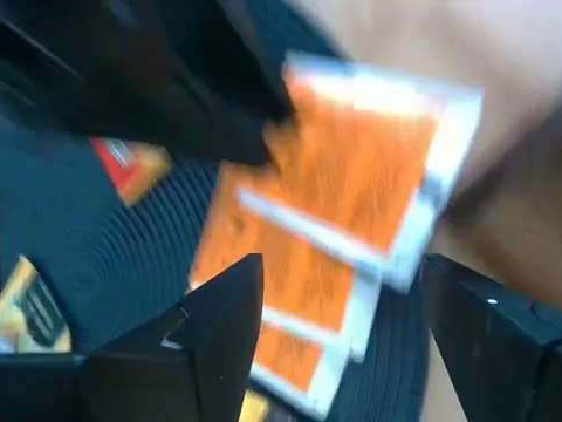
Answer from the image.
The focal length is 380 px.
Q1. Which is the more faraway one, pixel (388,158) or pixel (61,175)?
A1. Pixel (61,175)

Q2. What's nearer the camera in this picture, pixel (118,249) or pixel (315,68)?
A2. Pixel (315,68)

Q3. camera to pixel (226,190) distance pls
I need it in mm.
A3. 187 mm

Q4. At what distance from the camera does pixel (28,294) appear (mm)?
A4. 251 mm

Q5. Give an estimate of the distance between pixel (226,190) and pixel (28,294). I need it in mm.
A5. 159 mm

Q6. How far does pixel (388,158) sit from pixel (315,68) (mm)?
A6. 53 mm

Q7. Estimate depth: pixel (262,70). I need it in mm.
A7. 168 mm

